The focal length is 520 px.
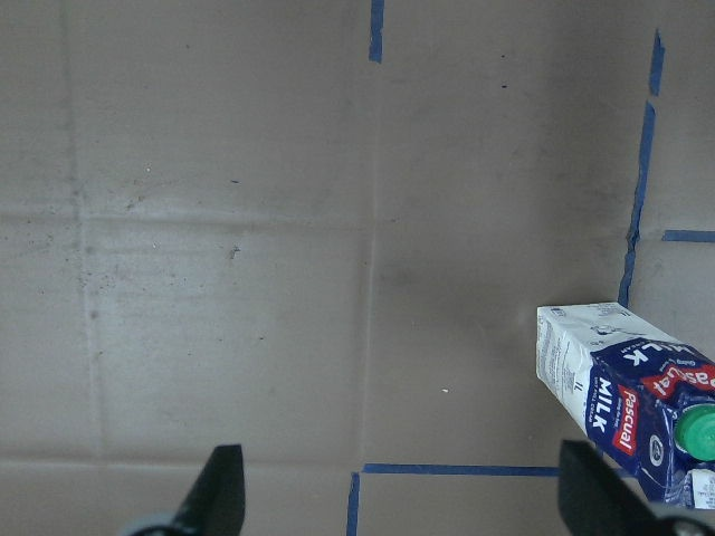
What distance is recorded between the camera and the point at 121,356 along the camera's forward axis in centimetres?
47.1

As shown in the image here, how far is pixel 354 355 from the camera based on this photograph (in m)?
0.477

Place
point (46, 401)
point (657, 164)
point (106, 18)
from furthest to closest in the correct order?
point (46, 401), point (657, 164), point (106, 18)

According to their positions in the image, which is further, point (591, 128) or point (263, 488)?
point (263, 488)

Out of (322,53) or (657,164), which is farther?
(657,164)

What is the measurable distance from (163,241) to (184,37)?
168 mm

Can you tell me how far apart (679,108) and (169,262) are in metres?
0.457

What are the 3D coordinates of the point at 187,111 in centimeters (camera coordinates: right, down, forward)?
(-14.1, -13.1, 42.7)

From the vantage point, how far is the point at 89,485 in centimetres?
49.8

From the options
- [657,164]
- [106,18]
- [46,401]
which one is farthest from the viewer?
[46,401]

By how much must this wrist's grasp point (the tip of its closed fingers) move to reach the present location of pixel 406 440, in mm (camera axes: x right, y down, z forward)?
(33, 106, 336)

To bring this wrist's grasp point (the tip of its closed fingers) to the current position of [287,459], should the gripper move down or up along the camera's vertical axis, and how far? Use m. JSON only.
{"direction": "down", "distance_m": 0.124}

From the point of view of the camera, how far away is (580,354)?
38.4 centimetres

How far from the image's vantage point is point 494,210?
452mm

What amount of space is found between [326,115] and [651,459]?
0.338 m

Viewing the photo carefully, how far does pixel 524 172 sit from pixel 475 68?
0.315ft

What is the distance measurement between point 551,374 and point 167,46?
0.415 m

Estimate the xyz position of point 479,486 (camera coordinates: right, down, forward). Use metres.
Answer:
(0.119, 0.213, 0.509)

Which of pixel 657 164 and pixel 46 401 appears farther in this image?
pixel 46 401

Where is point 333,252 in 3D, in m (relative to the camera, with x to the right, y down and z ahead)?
(-0.022, -0.015, 0.456)

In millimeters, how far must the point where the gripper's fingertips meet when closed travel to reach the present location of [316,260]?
308

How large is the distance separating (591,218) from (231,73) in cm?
33.0

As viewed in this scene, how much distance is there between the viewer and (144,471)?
1.628 ft

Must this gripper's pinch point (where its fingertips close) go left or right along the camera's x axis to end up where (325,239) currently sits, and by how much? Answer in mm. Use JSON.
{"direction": "left", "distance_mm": 41}

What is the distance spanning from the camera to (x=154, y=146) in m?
0.432

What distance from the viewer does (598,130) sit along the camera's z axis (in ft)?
1.441

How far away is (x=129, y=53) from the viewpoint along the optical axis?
41.6 centimetres
